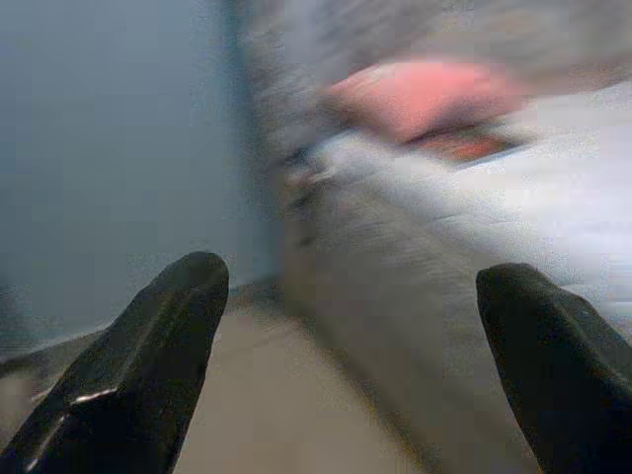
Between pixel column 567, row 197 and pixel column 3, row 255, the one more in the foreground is pixel column 567, row 197.
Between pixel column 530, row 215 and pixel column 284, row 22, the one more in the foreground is pixel column 530, row 215.
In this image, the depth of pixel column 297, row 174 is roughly 93.3 centimetres.
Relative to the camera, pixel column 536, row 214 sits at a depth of 55.7 centimetres.
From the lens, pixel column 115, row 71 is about 85.5 centimetres away.
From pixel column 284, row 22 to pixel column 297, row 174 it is 32.4 centimetres.
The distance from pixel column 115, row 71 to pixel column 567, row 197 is 89.2 centimetres.
